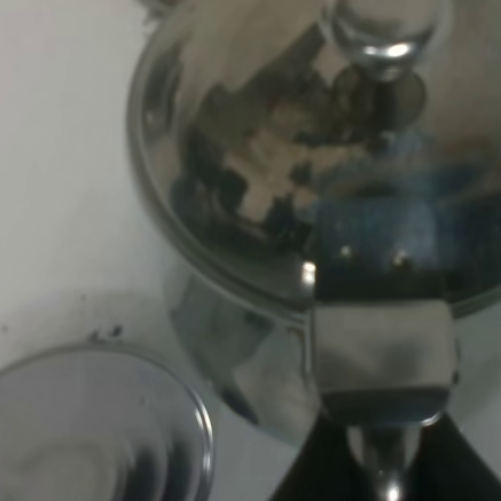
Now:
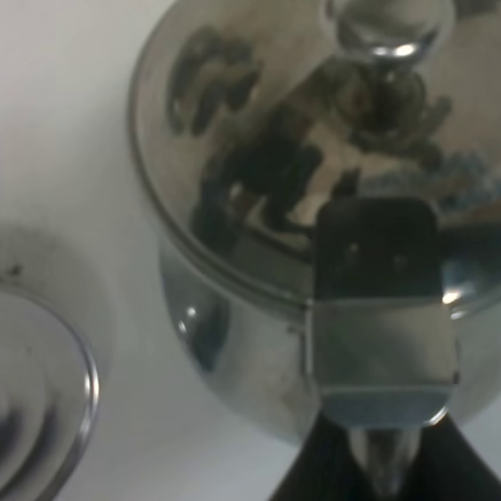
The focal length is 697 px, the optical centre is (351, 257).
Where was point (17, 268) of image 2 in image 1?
[118, 329]
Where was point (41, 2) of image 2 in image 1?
[87, 96]
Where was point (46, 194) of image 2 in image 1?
[128, 259]
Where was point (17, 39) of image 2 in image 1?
[74, 132]
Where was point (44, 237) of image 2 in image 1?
[134, 298]
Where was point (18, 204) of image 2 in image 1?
[106, 273]
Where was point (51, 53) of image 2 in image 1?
[105, 137]
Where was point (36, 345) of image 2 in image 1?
[147, 394]
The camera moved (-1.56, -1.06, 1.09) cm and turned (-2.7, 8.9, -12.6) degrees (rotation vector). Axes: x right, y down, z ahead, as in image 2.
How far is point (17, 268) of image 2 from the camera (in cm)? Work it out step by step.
In image 1: (118, 329)
Lens distortion: small
Corrected for the turn = (118, 329) rotated by (2.7, -8.9, 12.6) degrees = (-16, 232)
Shift in y = 232 - 268 = -36 px
Pixels from centre = 232 - 257 = -25 px
Depth = (focal length · move down - pixels from centre · move ahead) / shift = (697 · (-1.06) - (-25) · 1.09) / (-36) = (-738.82 - (-27.25)) / (-36) = -711.57 / (-36) = 19.8 cm
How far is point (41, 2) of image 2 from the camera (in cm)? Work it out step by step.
In image 1: (87, 96)
Lens distortion: small
Corrected for the turn = (87, 96) rotated by (2.7, -8.9, 12.6) degrees = (1, -23)
Shift in x = 1 - 41 = -40 px
Pixels from centre = 1 - 351 = -350 px
Depth = (focal length · move right - pixels from centre · move ahead) / shift = (697 · (-1.56) - (-350) · 1.09) / (-40) = (-1087.32 - (-381.5)) / (-40) = -705.82 / (-40) = 17.6 cm
